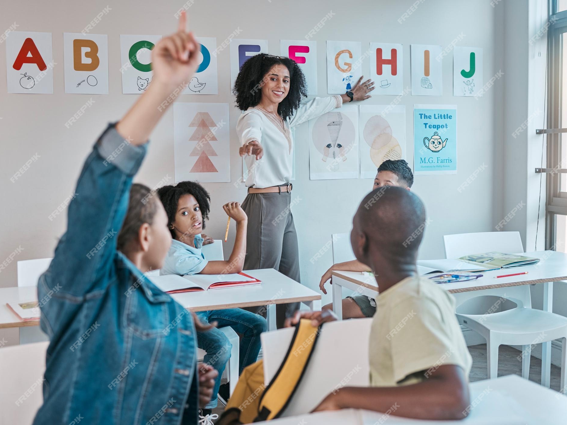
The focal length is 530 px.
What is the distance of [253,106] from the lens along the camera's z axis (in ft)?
10.7

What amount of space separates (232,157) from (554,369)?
2.50 metres

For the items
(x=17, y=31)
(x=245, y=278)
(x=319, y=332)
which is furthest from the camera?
(x=17, y=31)

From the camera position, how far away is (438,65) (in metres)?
3.79

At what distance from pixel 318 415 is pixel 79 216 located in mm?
549

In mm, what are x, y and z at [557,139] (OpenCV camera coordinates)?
(1910, -510, 3668)

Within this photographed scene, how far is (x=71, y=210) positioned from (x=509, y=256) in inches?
104

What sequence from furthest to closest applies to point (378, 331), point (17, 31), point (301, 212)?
point (301, 212) > point (17, 31) > point (378, 331)

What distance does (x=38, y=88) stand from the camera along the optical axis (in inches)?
121

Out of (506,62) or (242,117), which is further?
(506,62)

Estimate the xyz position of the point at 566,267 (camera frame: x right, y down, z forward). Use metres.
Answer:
(1.47, 0.29, 2.72)

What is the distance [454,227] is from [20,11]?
3.18 metres

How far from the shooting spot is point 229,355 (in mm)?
2459

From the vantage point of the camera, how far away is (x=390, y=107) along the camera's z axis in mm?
3710

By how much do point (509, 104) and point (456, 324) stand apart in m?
3.34

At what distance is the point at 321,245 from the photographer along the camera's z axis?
11.9 feet

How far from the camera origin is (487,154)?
3987 mm

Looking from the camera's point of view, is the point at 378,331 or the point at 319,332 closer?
the point at 378,331

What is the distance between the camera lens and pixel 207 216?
10.7 feet

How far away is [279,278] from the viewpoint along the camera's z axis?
8.54ft

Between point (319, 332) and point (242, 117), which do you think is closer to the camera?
point (319, 332)

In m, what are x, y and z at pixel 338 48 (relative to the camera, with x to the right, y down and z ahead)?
(0.37, -1.11, 3.56)

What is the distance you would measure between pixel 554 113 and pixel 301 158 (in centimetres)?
179
